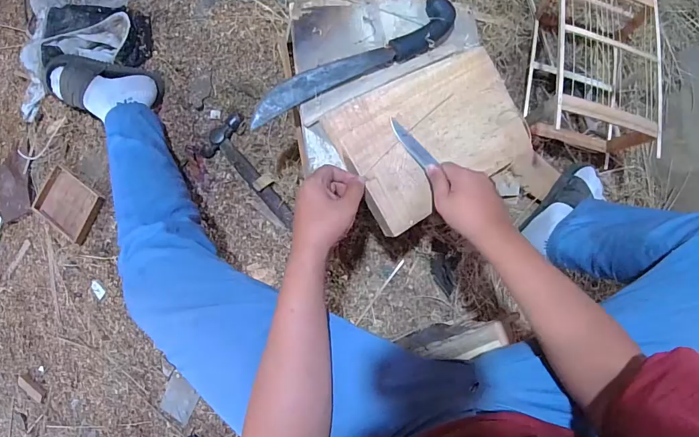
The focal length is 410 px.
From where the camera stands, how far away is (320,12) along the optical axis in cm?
57.5

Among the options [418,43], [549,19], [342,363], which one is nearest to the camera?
[342,363]

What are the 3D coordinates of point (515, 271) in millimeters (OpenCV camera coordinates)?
(183, 55, 427)

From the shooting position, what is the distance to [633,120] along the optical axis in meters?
0.579

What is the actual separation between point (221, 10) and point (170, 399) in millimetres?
819

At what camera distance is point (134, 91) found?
0.712 m

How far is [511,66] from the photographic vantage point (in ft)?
2.714

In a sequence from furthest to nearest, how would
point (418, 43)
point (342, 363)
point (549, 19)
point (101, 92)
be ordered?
point (549, 19)
point (101, 92)
point (418, 43)
point (342, 363)

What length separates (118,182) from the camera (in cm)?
59.3

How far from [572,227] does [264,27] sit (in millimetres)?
711

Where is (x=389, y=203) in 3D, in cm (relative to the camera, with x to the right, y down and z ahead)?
(5.5, -2.1, 56.1)

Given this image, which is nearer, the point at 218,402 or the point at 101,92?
the point at 218,402

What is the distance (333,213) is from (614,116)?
50.5 cm

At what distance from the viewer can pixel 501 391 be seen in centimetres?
38.6

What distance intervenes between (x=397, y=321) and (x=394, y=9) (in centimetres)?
54.3

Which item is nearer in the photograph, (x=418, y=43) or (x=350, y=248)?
(x=418, y=43)

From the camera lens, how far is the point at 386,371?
0.442 m

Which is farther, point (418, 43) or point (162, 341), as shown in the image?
point (418, 43)

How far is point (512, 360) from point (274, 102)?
0.456m

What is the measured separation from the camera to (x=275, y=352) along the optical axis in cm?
41.5

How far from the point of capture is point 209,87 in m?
0.803

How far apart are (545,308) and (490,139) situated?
1.017 feet

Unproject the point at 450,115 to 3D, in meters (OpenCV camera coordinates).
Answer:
(0.143, -0.154, 0.582)
